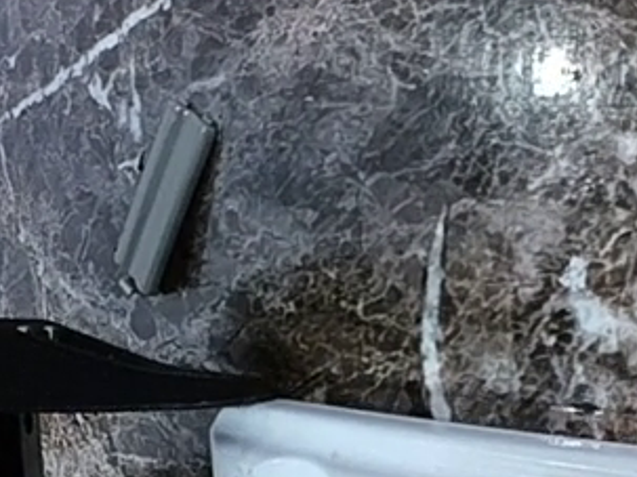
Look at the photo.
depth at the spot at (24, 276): 312 mm.
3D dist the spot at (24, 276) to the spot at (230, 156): 168 mm.
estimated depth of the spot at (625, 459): 102 mm.
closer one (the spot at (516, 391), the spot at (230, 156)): The spot at (516, 391).
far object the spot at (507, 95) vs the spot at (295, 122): The spot at (295, 122).
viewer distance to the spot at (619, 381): 116 mm.
